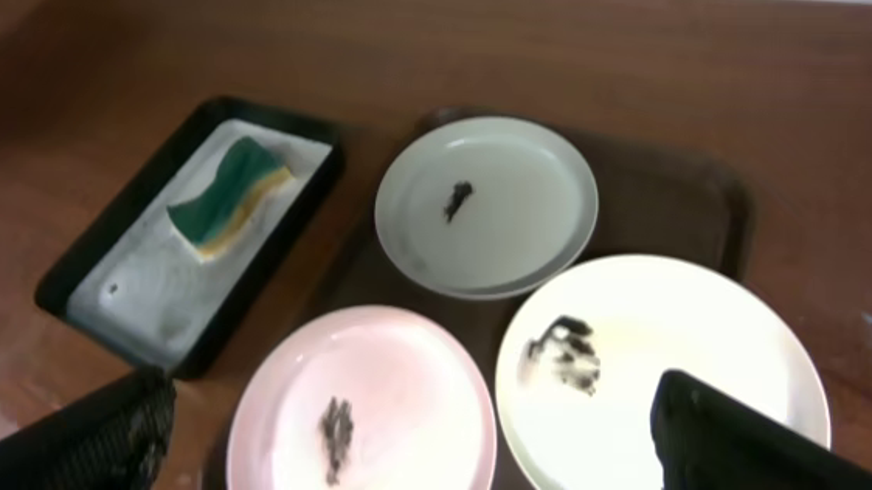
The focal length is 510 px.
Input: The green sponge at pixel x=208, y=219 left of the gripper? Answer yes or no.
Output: yes
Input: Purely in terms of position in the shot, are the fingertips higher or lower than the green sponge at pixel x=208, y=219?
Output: lower
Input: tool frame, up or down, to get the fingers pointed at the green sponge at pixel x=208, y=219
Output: down
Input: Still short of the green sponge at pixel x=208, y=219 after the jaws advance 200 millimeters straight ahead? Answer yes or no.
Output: yes
